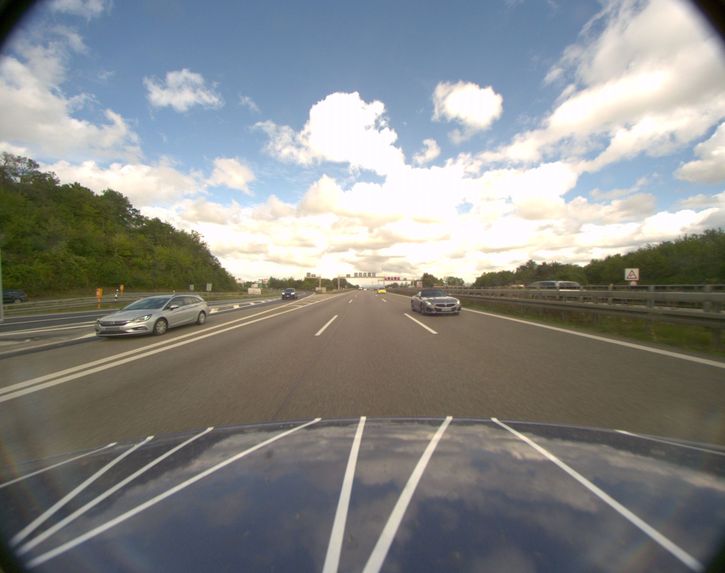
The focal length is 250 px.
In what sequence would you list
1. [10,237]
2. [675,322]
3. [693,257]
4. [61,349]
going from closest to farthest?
1. [675,322]
2. [61,349]
3. [10,237]
4. [693,257]

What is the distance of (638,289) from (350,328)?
10297 mm

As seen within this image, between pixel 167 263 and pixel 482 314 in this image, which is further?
pixel 167 263

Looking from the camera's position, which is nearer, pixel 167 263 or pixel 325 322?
pixel 325 322

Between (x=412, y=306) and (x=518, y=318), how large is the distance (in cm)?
546

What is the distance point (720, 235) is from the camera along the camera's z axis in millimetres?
58552

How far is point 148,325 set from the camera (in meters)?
8.81

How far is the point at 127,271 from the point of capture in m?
47.7

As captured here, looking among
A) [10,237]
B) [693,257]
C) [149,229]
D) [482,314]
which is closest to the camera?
[482,314]

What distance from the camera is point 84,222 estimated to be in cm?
4462

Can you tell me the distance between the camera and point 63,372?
222 inches

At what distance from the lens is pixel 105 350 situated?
25.5 ft

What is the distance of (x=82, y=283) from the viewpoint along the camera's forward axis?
38.2 metres

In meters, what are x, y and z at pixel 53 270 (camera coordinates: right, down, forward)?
(-40.84, -2.39, 33.44)

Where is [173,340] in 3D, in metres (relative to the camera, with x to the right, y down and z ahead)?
(-6.70, 1.78, 8.98)

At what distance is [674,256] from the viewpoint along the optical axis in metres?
62.4

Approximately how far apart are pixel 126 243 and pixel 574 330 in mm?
69794

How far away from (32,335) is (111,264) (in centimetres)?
4354

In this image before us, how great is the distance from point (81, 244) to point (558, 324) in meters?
62.0

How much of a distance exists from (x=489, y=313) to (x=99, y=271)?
57.3m

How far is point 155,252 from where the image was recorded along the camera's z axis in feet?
211

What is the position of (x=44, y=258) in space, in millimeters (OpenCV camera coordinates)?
(-43444, -4194, 34670)
